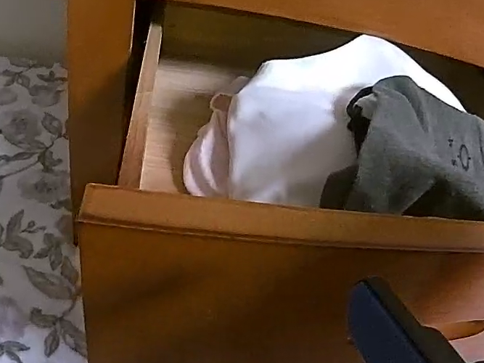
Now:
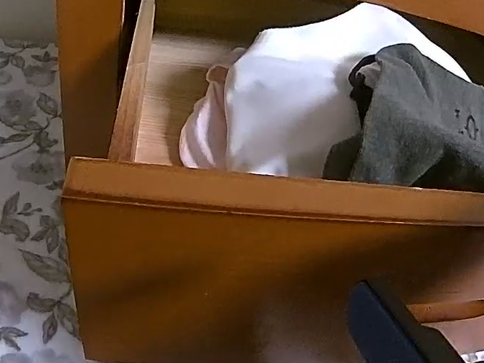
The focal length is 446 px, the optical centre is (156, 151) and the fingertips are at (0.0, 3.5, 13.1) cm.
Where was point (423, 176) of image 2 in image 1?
[415, 204]
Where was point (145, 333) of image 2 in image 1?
[150, 349]
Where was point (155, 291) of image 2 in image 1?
[160, 309]
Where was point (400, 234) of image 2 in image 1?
[392, 259]
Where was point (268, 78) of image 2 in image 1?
[270, 108]
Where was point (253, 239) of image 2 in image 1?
[255, 264]
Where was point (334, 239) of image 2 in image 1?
[331, 264]
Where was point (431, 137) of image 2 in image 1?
[423, 167]
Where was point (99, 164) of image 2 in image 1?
[112, 190]
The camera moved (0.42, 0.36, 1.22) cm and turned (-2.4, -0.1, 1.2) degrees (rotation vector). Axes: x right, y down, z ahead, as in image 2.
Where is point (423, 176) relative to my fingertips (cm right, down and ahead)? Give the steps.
Match in image 1: (415, 204)
Lens distortion: too large to triangulate
Depth ≈ 18.6 cm
Right of the camera ≈ 12.8 cm
Down from the camera ≈ 1.2 cm
Offset = (right, down, depth) − fingertips = (12.8, 1.2, 18.6) − (0.0, 3.5, 13.1) = (12.8, -2.3, 5.5) cm
Would closing now pinch that exact spot? no
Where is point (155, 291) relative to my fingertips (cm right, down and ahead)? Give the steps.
Match in image 1: (160, 309)
Lens distortion: small
Corrected for the turn = (160, 309) rotated by (2.4, 0.1, -1.2) degrees = (164, 288)
Parallax in x = 164 − 155 = 9 px, too small to triangulate
Depth ≈ 17.7 cm
Right of the camera ≈ 0.0 cm
Down from the camera ≈ 5.8 cm
Offset = (right, down, depth) − fingertips = (0.0, 5.8, 17.7) − (0.0, 3.5, 13.1) = (0.0, 2.3, 4.6) cm
Would closing now pinch that exact spot? no
